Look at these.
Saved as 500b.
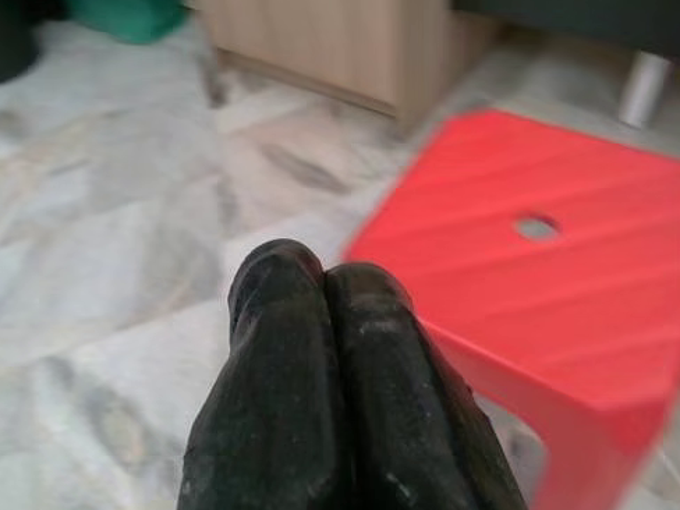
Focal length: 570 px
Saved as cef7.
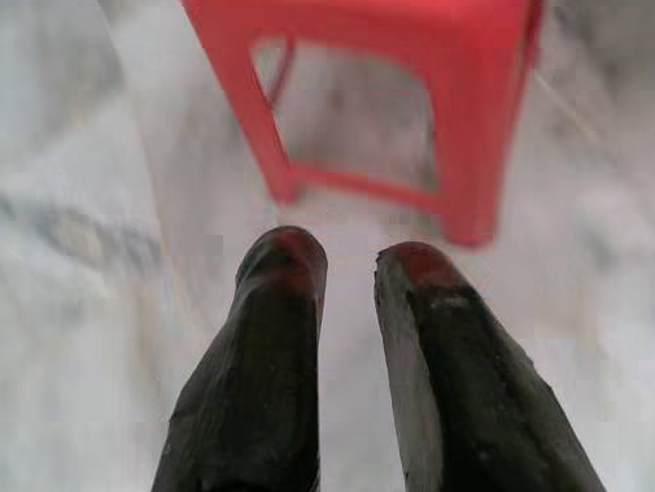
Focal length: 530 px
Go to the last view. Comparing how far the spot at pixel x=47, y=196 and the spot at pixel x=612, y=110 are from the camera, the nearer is the spot at pixel x=612, y=110.
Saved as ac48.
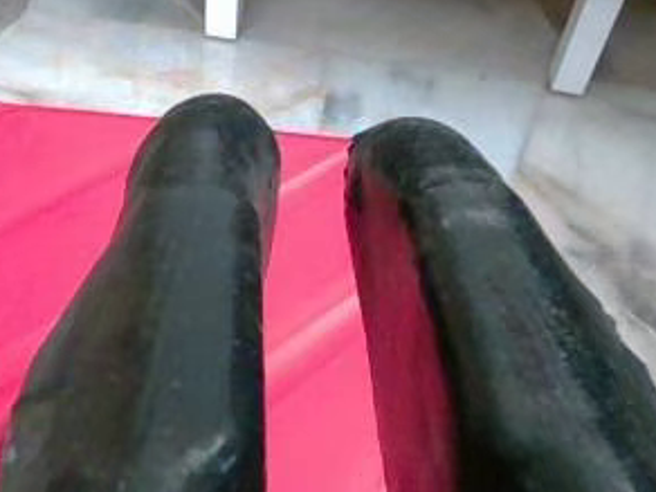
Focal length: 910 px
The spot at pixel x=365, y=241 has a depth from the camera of 4in.
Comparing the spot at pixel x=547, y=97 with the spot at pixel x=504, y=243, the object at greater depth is the spot at pixel x=547, y=97.
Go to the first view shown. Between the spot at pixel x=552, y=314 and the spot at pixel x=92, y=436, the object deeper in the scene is the spot at pixel x=92, y=436.
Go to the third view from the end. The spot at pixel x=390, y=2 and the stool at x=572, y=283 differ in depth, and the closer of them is the stool at x=572, y=283.
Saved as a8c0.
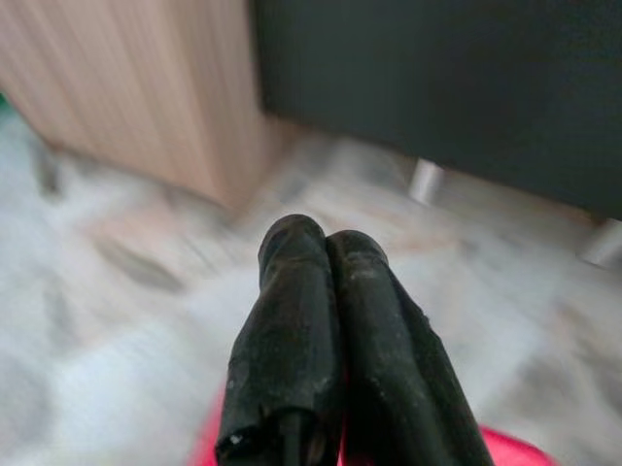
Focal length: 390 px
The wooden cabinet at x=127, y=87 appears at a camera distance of 27in.
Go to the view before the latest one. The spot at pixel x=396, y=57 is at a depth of 42in.
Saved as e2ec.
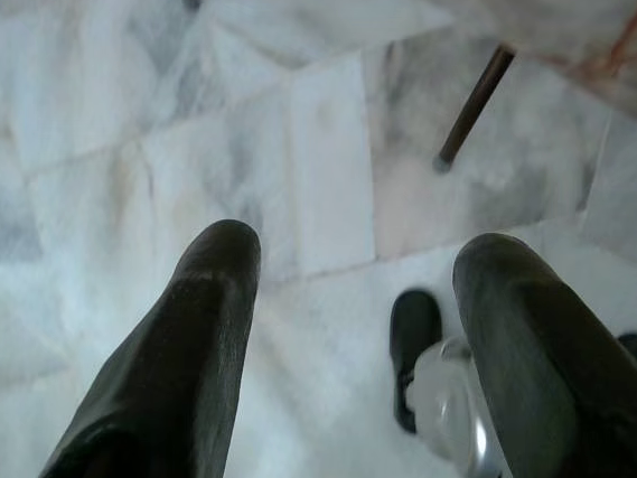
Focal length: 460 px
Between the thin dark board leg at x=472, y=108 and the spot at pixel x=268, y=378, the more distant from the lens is the spot at pixel x=268, y=378.
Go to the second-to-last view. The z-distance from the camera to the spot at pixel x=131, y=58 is 25in.
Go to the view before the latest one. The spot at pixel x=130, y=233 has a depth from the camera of 36in.
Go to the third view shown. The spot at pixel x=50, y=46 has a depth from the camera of 40in.
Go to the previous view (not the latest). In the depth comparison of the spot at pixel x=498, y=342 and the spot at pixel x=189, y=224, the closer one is the spot at pixel x=498, y=342.
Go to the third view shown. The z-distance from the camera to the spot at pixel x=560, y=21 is 45in.
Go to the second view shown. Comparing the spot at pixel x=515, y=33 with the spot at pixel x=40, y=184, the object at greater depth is the spot at pixel x=40, y=184.
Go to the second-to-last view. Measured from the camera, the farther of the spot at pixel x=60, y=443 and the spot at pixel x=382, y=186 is the spot at pixel x=382, y=186.
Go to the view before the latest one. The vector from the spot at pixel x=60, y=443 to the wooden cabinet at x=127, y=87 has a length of 25in.
